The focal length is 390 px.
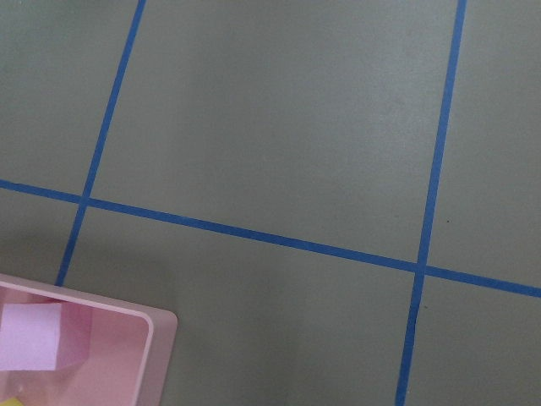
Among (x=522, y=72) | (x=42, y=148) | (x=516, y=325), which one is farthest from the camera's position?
(x=42, y=148)

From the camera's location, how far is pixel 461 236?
423mm

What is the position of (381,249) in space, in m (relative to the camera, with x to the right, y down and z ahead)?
(0.122, 0.053, 0.428)

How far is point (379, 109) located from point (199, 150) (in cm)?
22.0

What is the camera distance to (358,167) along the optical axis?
0.448 meters

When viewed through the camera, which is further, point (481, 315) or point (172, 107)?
point (172, 107)

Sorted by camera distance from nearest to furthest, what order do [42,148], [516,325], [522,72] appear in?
[516,325], [522,72], [42,148]

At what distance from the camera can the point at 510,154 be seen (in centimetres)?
43.6

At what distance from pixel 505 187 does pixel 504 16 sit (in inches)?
8.35

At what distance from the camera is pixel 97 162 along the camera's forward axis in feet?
1.561

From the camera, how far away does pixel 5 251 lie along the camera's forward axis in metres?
0.464

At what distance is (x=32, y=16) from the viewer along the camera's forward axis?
1.716 ft

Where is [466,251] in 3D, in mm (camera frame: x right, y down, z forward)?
(211, 54, 420)

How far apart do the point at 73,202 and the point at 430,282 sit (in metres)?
0.420

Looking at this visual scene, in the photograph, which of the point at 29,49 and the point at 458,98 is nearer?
the point at 458,98

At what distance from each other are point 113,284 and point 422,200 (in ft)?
1.187

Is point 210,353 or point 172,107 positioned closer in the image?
point 210,353

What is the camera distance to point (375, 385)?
0.403 m

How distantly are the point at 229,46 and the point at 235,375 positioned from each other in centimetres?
38.9

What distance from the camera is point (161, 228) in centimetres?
45.4

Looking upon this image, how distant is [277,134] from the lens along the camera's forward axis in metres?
0.463

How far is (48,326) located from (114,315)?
71 millimetres

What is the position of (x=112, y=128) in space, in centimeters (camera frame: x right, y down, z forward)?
(-19.5, -9.1, 48.3)
